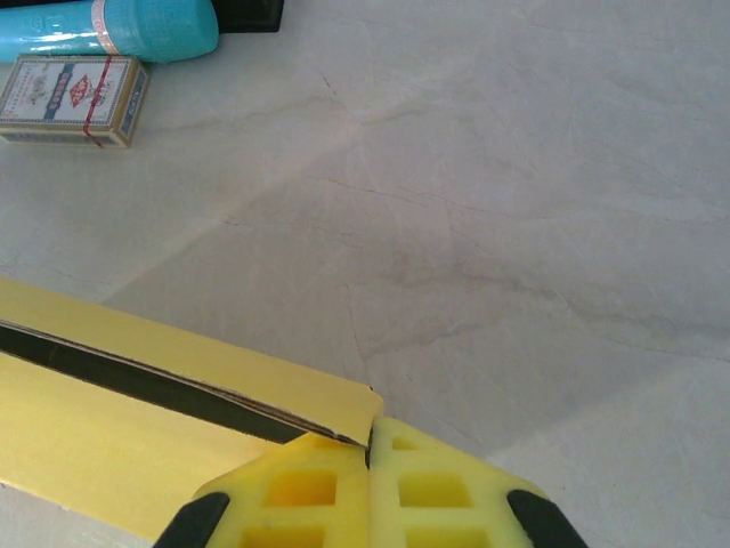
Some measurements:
From the teal tube at x=114, y=30 to the small card pack at x=75, y=97 it is 0.050 m.
From the spot at pixel x=552, y=211 to the spot at pixel x=436, y=496 it is 0.218 m.
From the spot at pixel x=541, y=34 to the spot at pixel x=445, y=427 it is 0.259 m.
From the spot at pixel x=647, y=65 to the spot at pixel x=138, y=222 it is 0.334 m.
Measured from the camera, the farther of the spot at pixel x=436, y=496 and the teal tube at x=114, y=30 is the teal tube at x=114, y=30.
Comparing the spot at pixel x=445, y=427 with the spot at pixel x=541, y=34, the object at greater depth is the spot at pixel x=541, y=34.
